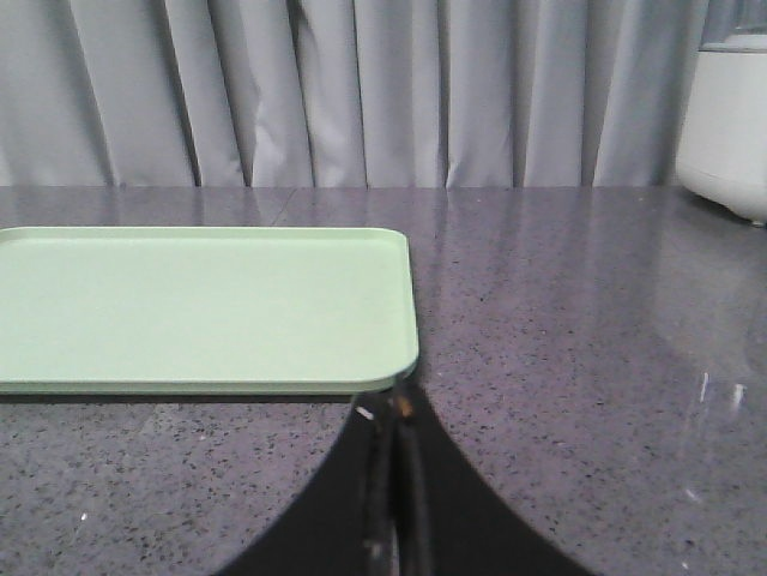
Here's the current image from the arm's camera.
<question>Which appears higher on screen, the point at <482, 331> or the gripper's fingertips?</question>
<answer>The point at <482, 331>.</answer>
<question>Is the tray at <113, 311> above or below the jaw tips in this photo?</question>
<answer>Above.</answer>
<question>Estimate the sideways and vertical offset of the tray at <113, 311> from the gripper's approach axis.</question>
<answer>Left: 18.3 centimeters, down: 9.2 centimeters.</answer>
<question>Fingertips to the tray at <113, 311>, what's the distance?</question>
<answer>Around 33.4 centimeters.</answer>
